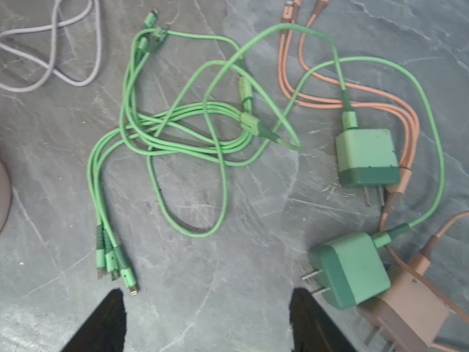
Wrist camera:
Along the gripper's pointing direction, how far is the fingertip plane from the green plug cube seen at (351, 272) (cm)? Answer in JSON.

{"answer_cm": 8.7}

Looking at the image, is the green plug cube seen at (351, 272) situated on the gripper's left or right? Answer in JSON.

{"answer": "right"}

